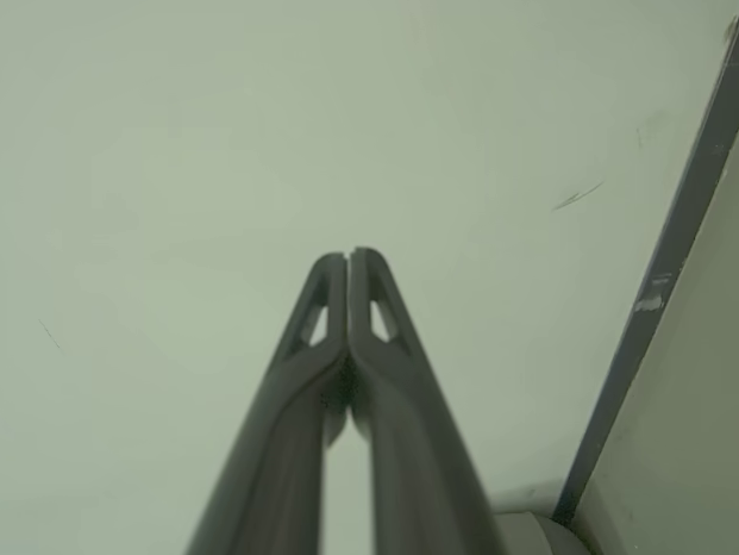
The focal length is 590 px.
Operator: Checking: how far is the point at (43, 149) from the point at (524, 6)? I need it in metres. Reply in plain English.
Robot: It comes to 0.419 m.
Operator: Quick one: depth of the point at (23, 156)? I need it in metres. Reply in plain English.
Robot: Estimated at 0.452 m.
Operator: Can you tell how far the point at (524, 6) is from the camera? I need it in metres. Reply in plain English.
Robot: 0.495 m.
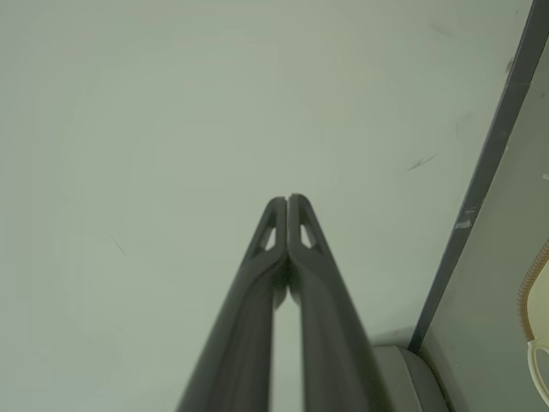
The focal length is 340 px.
Operator: Checking: how far is the point at (510, 13) from the point at (340, 69)? I need it in metres. Reply in plain English.
Robot: It comes to 0.268 m.
Operator: Quick one: depth of the point at (180, 73)? I need it in metres. Reply in plain English.
Robot: Estimated at 0.452 m.
Operator: Can you tell how far the point at (340, 69) is from the camera? I need it in metres. Reply in plain English.
Robot: 0.492 m.
